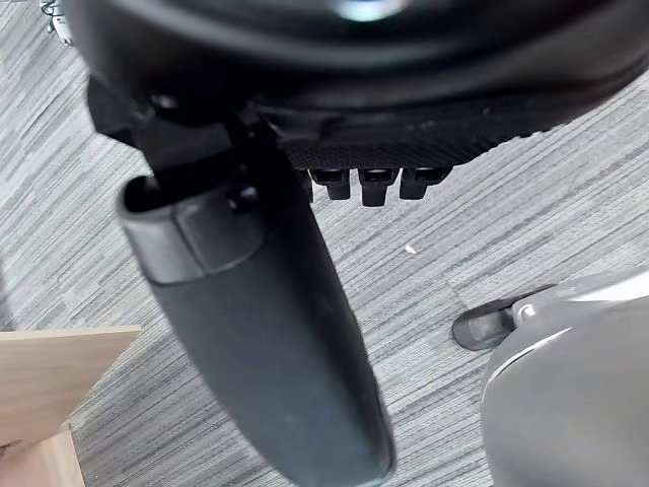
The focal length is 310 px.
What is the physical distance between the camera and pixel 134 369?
2.629 ft

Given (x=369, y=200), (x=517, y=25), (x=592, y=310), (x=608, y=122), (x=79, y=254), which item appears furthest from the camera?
(x=79, y=254)

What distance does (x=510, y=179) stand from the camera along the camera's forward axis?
1.811 feet

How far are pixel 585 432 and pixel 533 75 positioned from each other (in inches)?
7.80

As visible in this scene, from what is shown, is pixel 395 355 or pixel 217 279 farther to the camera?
pixel 395 355

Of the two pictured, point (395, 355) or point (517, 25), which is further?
point (395, 355)

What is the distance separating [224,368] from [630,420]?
7.93 inches

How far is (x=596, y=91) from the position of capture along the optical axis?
49mm

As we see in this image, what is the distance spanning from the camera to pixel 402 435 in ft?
1.891

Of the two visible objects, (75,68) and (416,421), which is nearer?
(416,421)

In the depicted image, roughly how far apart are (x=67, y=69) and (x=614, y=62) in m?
1.530

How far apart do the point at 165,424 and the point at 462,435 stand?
2.215ft

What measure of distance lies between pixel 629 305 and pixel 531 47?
0.250 meters

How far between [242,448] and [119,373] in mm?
411

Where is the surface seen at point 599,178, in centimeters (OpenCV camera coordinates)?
(44.5, -11.7, 50.8)

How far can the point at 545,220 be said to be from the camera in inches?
20.83

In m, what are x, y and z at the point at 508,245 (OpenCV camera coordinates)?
(0.313, -0.006, 0.544)

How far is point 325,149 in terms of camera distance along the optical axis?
2.32 inches

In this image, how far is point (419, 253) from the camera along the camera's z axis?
1.948 ft

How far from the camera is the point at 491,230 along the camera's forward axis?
555mm

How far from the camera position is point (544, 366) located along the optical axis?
200 mm

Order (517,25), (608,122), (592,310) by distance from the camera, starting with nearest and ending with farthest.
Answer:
(517,25) < (592,310) < (608,122)

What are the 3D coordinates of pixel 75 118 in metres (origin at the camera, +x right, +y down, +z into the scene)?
(-0.844, -0.431, 1.011)
